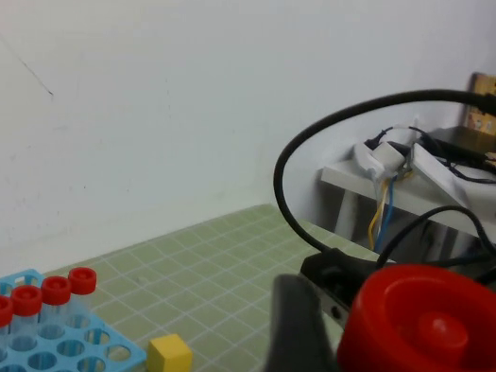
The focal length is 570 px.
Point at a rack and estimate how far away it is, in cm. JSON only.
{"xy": [34, 369], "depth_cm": 43.5}
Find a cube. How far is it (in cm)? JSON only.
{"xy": [170, 359], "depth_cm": 51.0}
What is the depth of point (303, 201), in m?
1.122
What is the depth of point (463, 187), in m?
1.036
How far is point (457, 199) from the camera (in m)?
1.034
